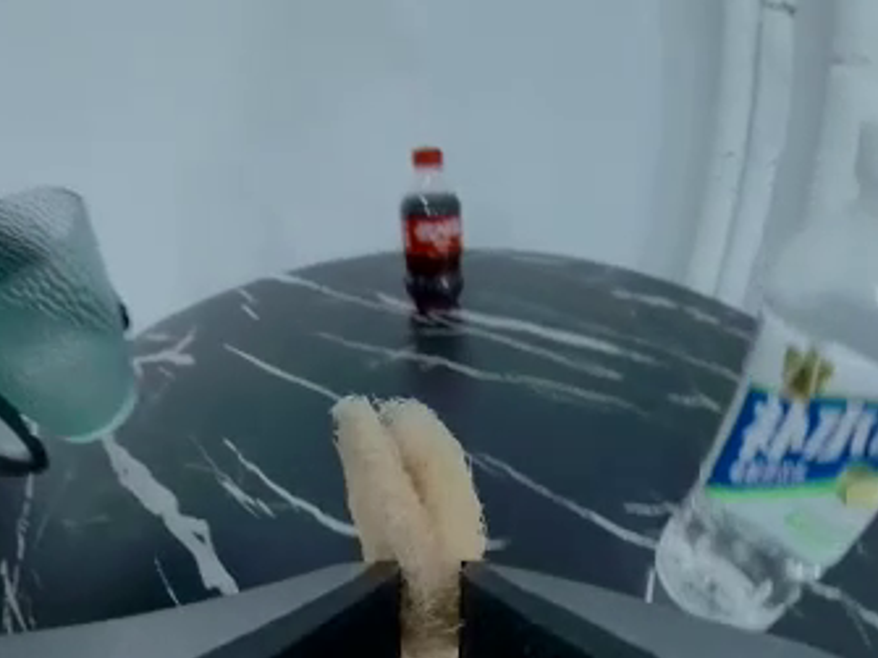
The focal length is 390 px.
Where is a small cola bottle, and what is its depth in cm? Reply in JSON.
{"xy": [428, 234], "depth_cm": 36.1}
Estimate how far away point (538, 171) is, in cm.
71.1
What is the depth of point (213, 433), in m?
0.269
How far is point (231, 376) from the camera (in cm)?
33.3
